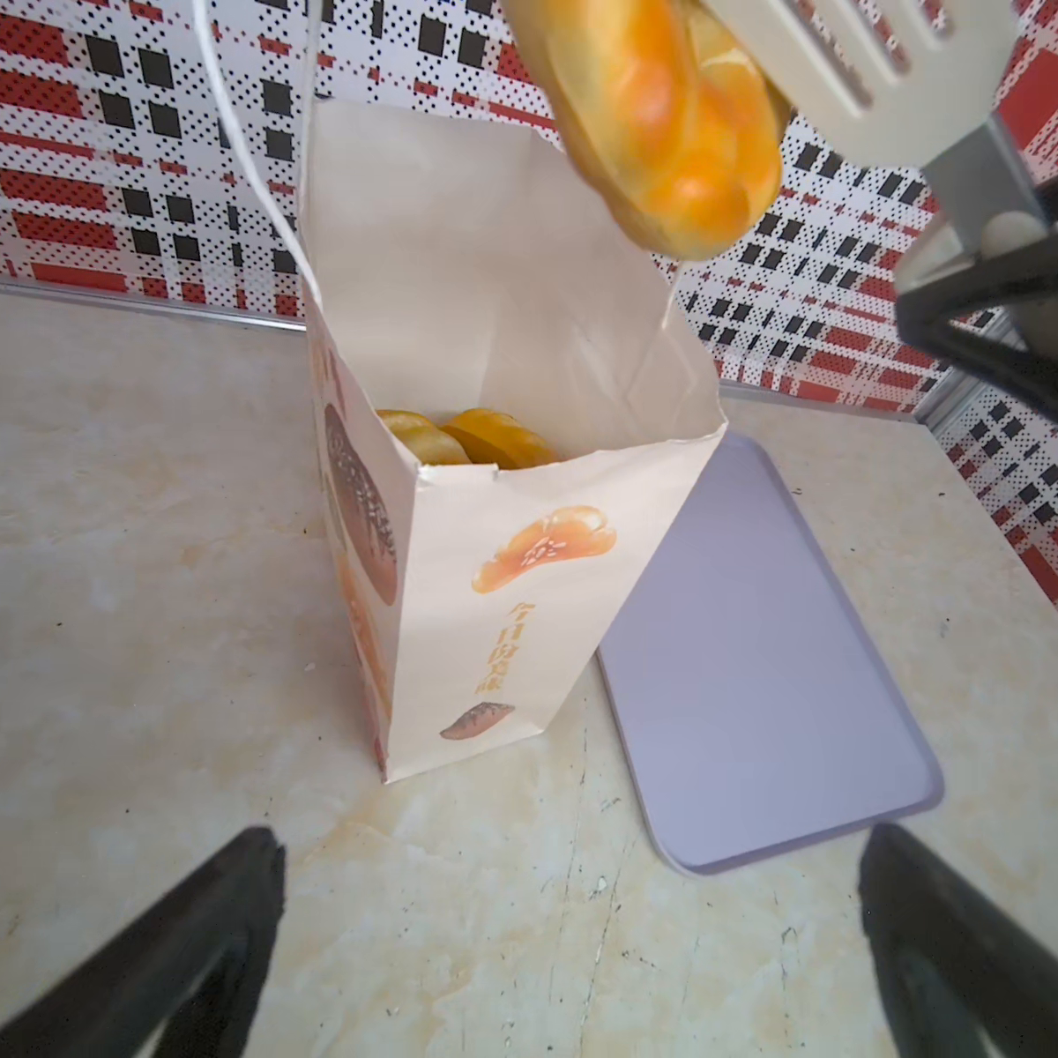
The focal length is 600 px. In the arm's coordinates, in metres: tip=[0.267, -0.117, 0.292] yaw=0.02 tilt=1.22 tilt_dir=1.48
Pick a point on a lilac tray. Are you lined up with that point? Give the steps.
Lilac tray: at (772, 740)
Where the gripper would land if lowered vertically: (396, 1029)
Gap right in the picture ≈ 0.251 m
Gap up in the picture ≈ 0.164 m
Picture right, in the arm's axes = (cos(yaw), sin(yaw)) = (cos(0.02), sin(0.02)) = (1.000, 0.020)
Picture up, in the arm's axes = (-sin(yaw), cos(yaw)) = (-0.020, 1.000)
Move = gap right × picture right + gap up × picture up = 0.251 × (1.000, 0.020) + 0.164 × (-0.020, 1.000) = (0.248, 0.169) m
Target = tip + move = (0.267, -0.117) + (0.248, 0.169) = (0.515, 0.052) m
Distance to move = √(0.248² + 0.169²) = 0.300 m
Lined up (within 0.02 m)? 0.300 ≥ 0.02, so no
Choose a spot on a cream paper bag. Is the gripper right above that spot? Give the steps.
Cream paper bag: at (490, 295)
Where the gripper would land if lowered vertically: (396, 1029)
Gap right in the picture ≈ -0.019 m (as if seen from straight overhead; perspective puts the point's pixel right of the landing spot)
Gap up in the picture ≈ 0.321 m
Picture right, in the arm's axes = (cos(yaw), sin(yaw)) = (cos(0.02), sin(0.02)) = (1.000, 0.020)
Picture up, in the arm's axes = (-sin(yaw), cos(yaw)) = (-0.020, 1.000)
Move = gap right × picture right + gap up × picture up = -0.019 × (1.000, 0.020) + 0.321 × (-0.020, 1.000) = (-0.025, 0.321) m
Target = tip + move = (0.267, -0.117) + (-0.025, 0.321) = (0.242, 0.204) m
Distance to move = √((-0.025)² + 0.321²) = 0.322 m
Lined up (within 0.02 m)? 0.322 ≥ 0.02, so no
